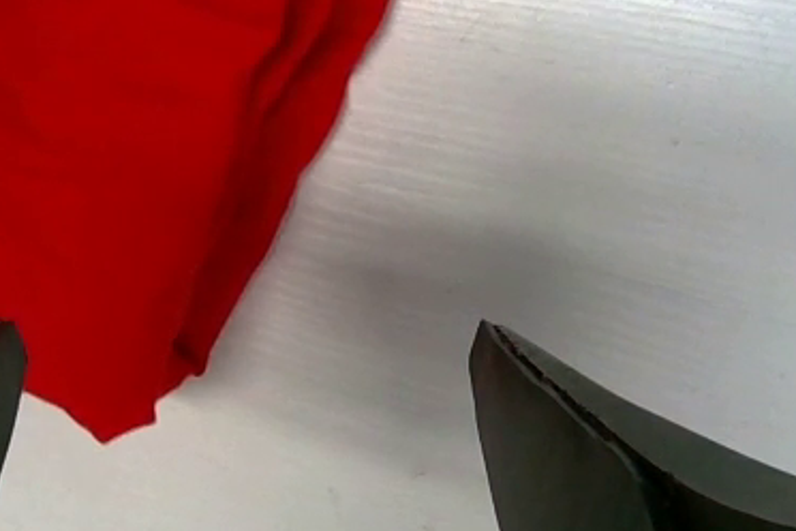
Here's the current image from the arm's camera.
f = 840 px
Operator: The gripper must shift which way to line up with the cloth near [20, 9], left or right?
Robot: Easy: left.
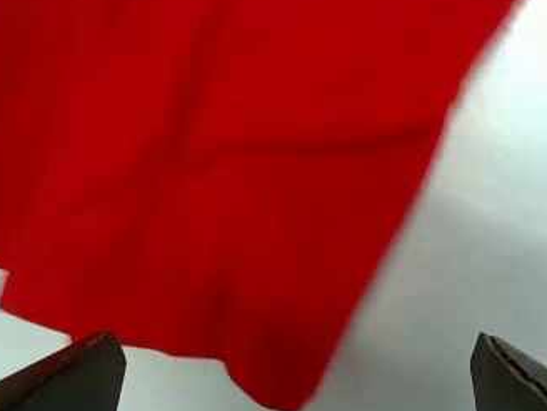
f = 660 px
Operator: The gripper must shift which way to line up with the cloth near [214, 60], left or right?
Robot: Easy: left.
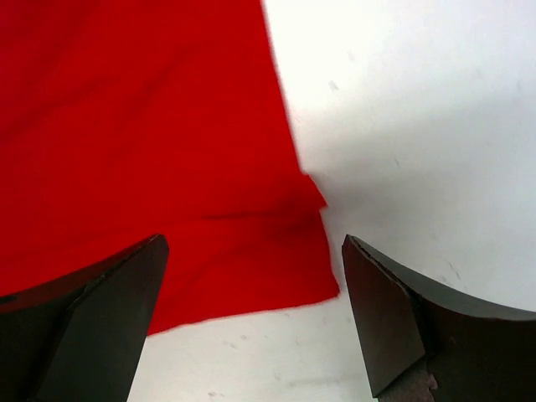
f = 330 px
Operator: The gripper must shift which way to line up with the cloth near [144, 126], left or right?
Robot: Easy: left.
